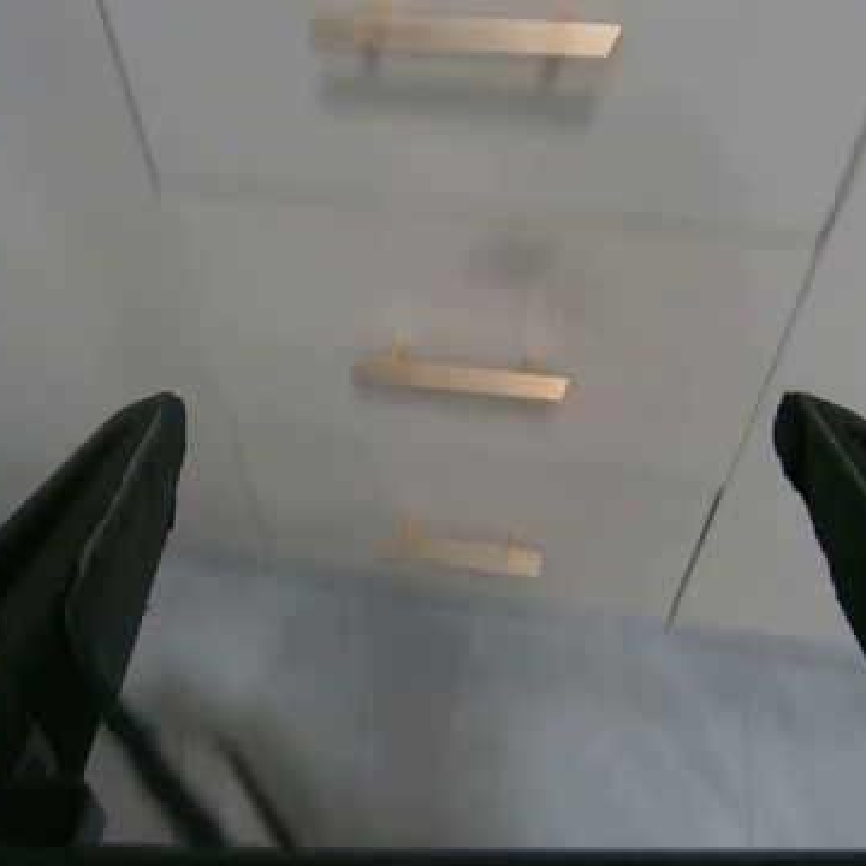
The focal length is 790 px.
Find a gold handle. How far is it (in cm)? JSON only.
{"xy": [508, 556], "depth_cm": 72.0}
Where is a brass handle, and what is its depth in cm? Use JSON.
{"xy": [544, 44], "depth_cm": 38.4}
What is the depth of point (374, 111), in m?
0.446
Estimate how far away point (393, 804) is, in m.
0.808
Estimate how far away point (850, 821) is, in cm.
78.4
